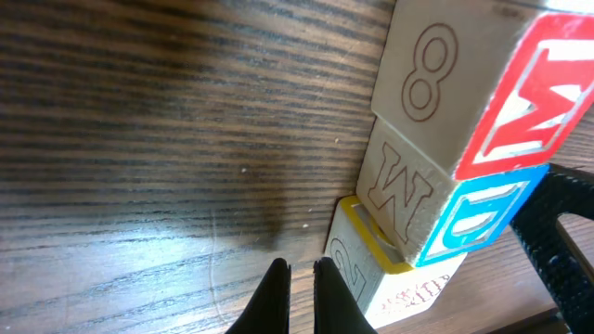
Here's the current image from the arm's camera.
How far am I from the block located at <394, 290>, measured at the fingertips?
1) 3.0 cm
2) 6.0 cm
1) 3.0 cm
